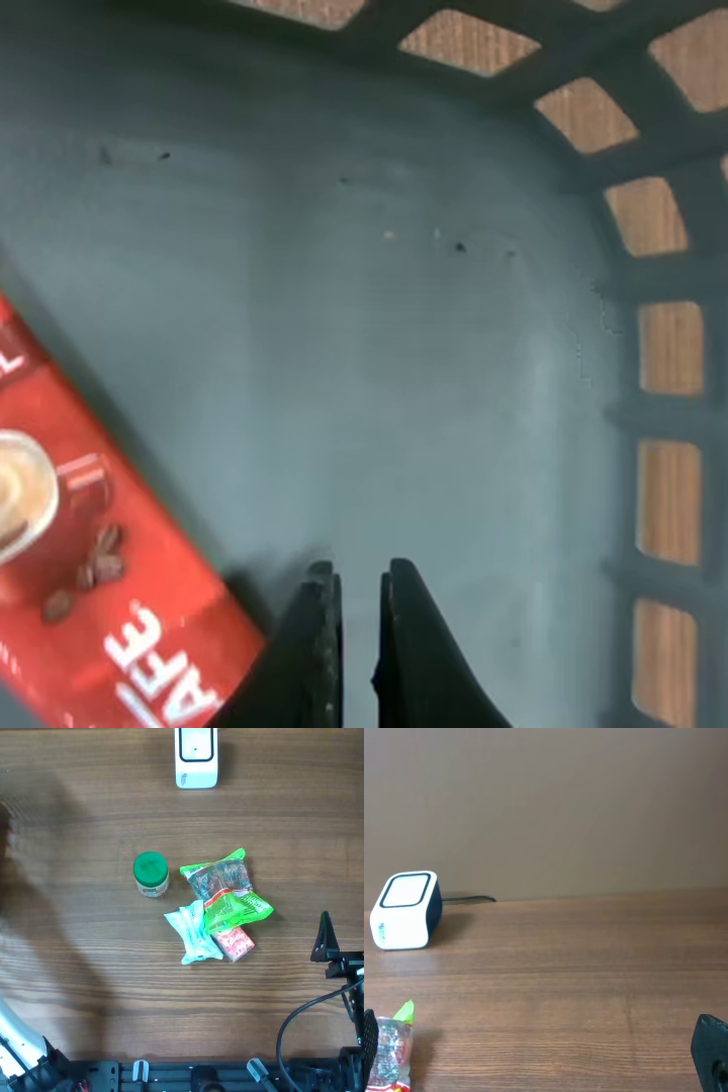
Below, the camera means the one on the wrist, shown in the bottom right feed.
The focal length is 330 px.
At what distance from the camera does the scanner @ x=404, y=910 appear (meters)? I'd say 0.487 m.
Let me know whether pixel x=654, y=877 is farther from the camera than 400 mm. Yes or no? Yes
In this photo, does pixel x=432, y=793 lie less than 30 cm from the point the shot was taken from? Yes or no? No
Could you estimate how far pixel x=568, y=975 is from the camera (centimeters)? 41.5 cm, roughly.
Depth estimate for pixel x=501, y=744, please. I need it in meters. Looks like 0.513 m.
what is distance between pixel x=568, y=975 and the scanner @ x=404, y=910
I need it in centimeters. My estimate is 26.5 cm.
